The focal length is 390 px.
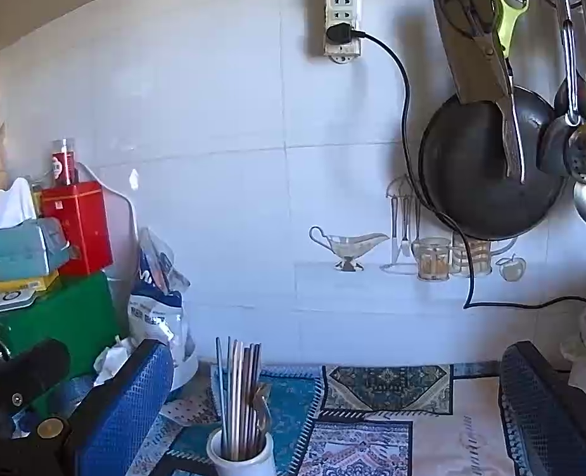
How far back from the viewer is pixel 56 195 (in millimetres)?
719

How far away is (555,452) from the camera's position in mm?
64

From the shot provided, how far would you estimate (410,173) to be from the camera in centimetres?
59.2

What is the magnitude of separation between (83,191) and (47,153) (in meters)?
0.222

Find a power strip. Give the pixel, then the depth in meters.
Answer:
(343, 1), 0.521 meters

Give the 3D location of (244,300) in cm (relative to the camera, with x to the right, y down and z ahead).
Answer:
(-9.4, 12.0, 74.5)

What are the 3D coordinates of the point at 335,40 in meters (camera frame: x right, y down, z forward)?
(0.059, -0.300, 0.538)

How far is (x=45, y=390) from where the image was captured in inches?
5.03

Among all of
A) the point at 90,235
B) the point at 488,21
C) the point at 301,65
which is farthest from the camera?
the point at 90,235

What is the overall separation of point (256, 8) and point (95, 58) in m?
0.386

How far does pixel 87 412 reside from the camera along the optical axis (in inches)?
3.02

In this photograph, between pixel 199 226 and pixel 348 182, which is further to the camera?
pixel 199 226

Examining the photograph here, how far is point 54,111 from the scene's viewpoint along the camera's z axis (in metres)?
0.781

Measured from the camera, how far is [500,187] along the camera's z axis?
49.2 cm

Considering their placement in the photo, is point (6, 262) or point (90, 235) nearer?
point (6, 262)

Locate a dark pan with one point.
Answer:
[485,166]

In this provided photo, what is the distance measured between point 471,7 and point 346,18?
192 mm

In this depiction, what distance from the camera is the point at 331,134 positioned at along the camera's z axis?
619mm

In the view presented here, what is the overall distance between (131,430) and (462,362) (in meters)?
0.691

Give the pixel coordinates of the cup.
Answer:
(244, 470)
